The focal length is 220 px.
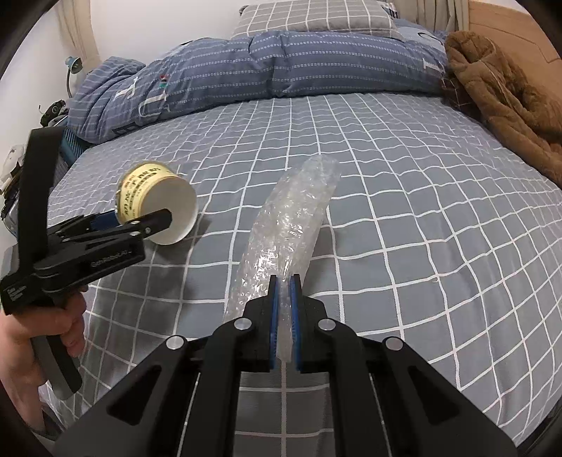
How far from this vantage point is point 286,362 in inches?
5.35

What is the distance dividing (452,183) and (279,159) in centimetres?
25.9

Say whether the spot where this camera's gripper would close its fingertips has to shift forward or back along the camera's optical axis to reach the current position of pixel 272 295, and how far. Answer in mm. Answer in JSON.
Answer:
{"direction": "back", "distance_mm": 39}

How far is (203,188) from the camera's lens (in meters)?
0.29

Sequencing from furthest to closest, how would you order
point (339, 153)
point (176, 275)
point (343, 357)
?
1. point (339, 153)
2. point (176, 275)
3. point (343, 357)

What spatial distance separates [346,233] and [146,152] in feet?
1.74

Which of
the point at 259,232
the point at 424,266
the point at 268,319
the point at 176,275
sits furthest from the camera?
the point at 176,275

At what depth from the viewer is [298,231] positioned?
13.0cm

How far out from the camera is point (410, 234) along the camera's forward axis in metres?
0.20

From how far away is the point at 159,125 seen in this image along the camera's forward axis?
1.965 ft

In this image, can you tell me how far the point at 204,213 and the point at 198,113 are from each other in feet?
1.73

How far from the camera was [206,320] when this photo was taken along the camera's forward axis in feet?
0.54

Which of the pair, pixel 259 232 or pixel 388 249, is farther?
pixel 388 249

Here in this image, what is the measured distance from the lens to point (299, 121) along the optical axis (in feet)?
1.40

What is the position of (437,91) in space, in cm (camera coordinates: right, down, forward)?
(54.4, -49.6, 51.8)

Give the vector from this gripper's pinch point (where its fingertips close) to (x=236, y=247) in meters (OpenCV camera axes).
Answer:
(-0.051, -0.019, 0.081)

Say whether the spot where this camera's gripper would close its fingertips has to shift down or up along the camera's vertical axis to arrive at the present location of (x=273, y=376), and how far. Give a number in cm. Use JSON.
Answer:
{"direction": "down", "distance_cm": 7.0}

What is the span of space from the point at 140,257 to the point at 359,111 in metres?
0.52

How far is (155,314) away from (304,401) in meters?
0.15

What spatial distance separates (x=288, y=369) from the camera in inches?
5.24

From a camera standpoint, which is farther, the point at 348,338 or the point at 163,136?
the point at 163,136

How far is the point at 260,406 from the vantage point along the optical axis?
0.376ft

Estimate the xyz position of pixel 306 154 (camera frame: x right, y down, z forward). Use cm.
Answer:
(3.1, -11.6, 32.0)

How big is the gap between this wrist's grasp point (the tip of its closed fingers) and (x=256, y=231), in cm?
4.0

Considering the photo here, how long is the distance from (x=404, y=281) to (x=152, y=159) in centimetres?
51.8

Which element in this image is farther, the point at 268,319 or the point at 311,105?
the point at 311,105

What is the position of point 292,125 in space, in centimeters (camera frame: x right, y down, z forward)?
(1.2, -21.5, 41.5)
